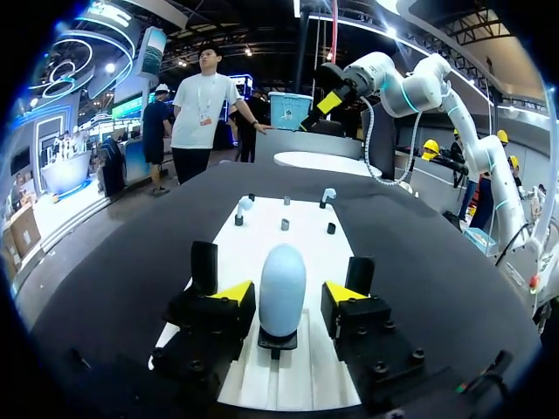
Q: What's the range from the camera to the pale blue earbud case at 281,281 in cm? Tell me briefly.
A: Its depth is about 7.9 centimeters.
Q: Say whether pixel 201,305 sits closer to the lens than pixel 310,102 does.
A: yep
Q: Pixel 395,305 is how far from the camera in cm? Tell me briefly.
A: Pixel 395,305 sits about 12.7 centimeters away.
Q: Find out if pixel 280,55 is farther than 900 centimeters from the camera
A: nope
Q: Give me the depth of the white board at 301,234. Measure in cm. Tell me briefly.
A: The depth is 22.2 centimeters.
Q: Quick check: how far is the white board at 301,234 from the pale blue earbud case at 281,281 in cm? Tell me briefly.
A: Straight line: 14.5 centimeters.
